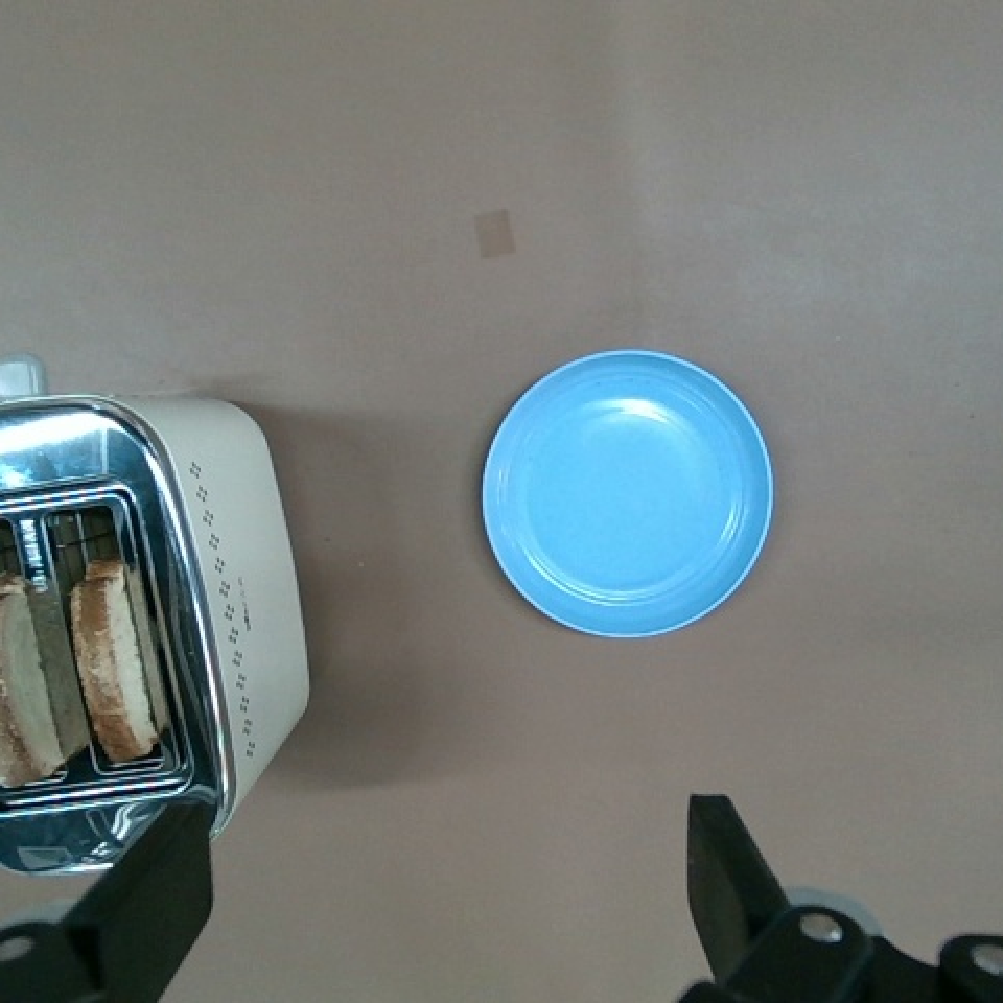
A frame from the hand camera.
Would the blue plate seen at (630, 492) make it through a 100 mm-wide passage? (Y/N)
N
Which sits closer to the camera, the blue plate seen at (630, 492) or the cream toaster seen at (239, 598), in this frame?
the cream toaster
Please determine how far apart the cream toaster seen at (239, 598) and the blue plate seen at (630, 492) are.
27.1 cm
